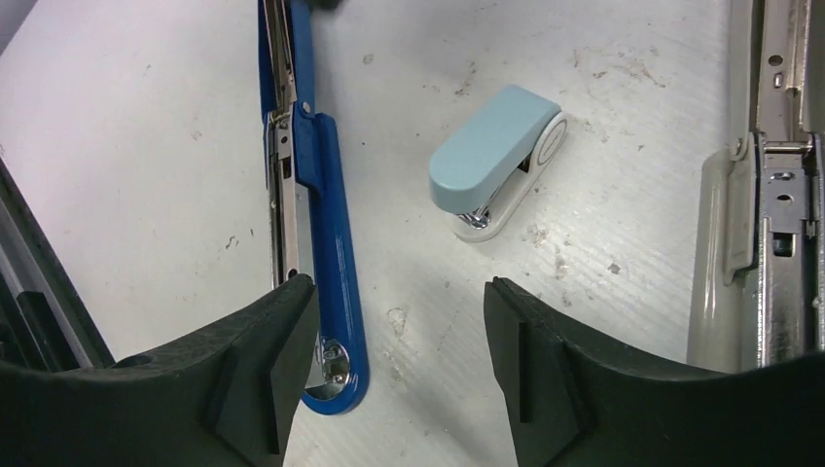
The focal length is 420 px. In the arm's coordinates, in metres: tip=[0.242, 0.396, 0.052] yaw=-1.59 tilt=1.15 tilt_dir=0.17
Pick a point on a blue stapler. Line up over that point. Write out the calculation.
Blue stapler: pixel (304, 177)
Where the gripper would land: (441, 295)
Error right in the picture: about -0.060 m
Error up in the picture: about 0.056 m
Picture right, in the arm's axes = (cos(yaw), sin(yaw)) = (cos(-1.59), sin(-1.59)) = (-0.019, -1.000)
Picture up, in the arm's axes = (-sin(yaw), cos(yaw)) = (1.000, -0.019)
Move = error right * picture right + error up * picture up = -0.060 * (-0.019, -1.000) + 0.056 * (1.000, -0.019) = (0.057, 0.059) m
Target = tip + move = (0.242, 0.396) + (0.057, 0.059) = (0.299, 0.455) m
Length of the move = sqrt(0.057^2 + 0.059^2) = 0.082 m
Lined up already (within 0.02 m)? 0.082 >= 0.02, so no
